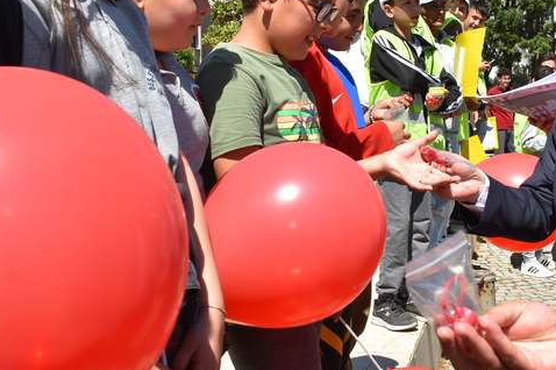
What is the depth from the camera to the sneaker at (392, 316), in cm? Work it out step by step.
Edge pixels: (373, 308), (417, 326)
Actual size across the line of sight: about 33.2 cm
Apparent size = sqrt((417 - 373)^2 + (326 - 308)^2) = 48 px
Focal length: about 790 px
Distance = focal length * actual size / apparent size = 790 * 33.2 / 48 = 546.4 cm
